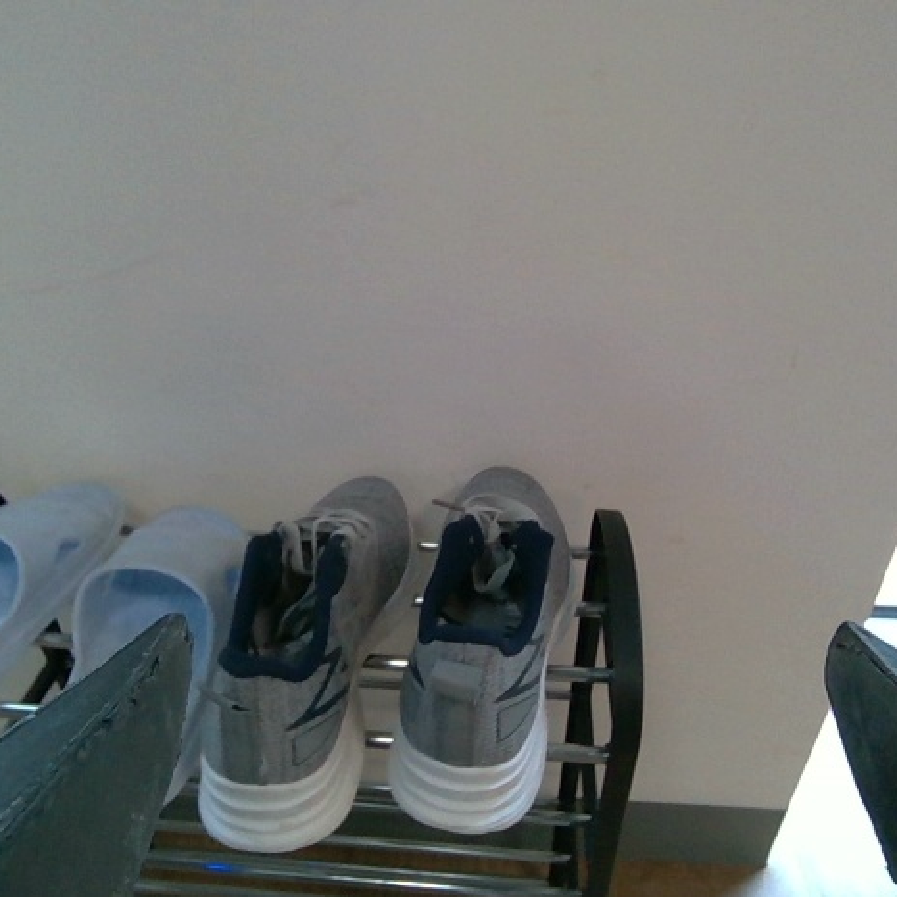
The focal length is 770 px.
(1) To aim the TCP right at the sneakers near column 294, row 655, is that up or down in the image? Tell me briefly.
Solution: Needs to go down.
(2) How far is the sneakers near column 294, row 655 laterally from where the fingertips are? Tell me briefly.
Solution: Something like 0.09 m to the left.
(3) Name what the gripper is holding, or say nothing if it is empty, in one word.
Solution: Nothing
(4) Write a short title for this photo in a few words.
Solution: Sneakers and slides on a rack
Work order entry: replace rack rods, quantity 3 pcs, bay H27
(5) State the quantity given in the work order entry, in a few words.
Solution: 3 pcs
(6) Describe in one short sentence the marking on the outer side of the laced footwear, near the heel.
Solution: There are dark, angular zigzag lines on the grey fabric.
